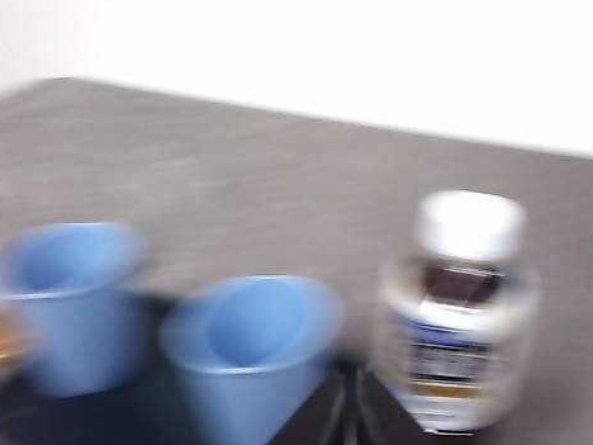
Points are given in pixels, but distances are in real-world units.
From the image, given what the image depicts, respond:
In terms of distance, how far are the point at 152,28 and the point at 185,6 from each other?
0.077 m

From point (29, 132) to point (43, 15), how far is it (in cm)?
26.5

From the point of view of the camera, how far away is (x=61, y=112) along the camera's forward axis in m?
0.901

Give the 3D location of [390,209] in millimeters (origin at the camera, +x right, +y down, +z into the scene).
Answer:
(102, -14, 614)

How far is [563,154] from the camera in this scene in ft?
2.220

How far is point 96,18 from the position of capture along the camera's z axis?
37.50 inches

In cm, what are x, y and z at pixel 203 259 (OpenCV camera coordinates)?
(-9.1, 3.6, 56.8)

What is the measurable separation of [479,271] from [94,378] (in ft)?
1.015

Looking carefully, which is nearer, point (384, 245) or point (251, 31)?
point (384, 245)

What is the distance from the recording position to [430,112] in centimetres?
75.3

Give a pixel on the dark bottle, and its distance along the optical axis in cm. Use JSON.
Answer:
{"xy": [460, 312], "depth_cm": 23.5}

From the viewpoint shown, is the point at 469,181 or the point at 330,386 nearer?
the point at 330,386

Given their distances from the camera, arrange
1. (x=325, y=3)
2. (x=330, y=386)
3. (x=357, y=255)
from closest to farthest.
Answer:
(x=330, y=386), (x=357, y=255), (x=325, y=3)

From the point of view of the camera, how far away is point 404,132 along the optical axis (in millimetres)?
763

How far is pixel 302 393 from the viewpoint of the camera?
329 millimetres

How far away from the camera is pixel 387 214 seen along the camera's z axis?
1.986 feet

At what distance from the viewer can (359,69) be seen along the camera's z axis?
2.538ft

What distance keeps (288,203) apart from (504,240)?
42.1 cm
